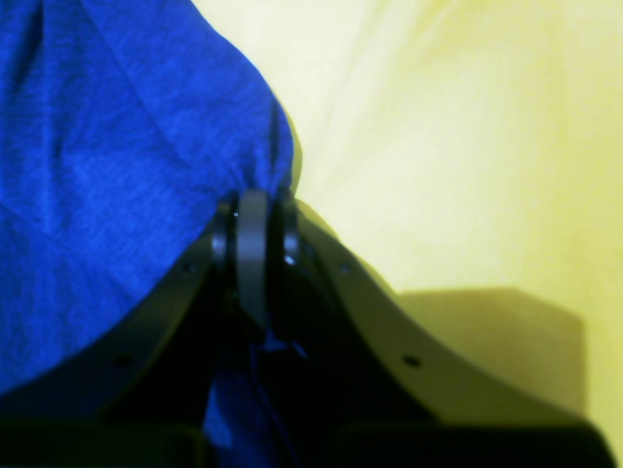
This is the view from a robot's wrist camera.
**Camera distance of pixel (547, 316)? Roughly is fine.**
11 cm.

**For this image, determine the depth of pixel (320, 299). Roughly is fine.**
9 cm.

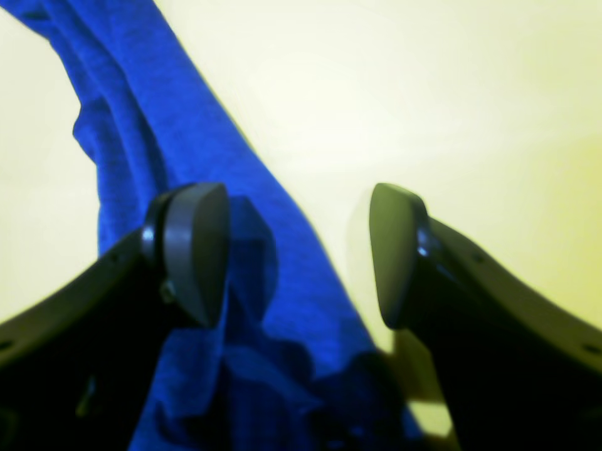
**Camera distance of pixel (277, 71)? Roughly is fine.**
14 cm.

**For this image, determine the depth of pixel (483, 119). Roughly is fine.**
11 cm.

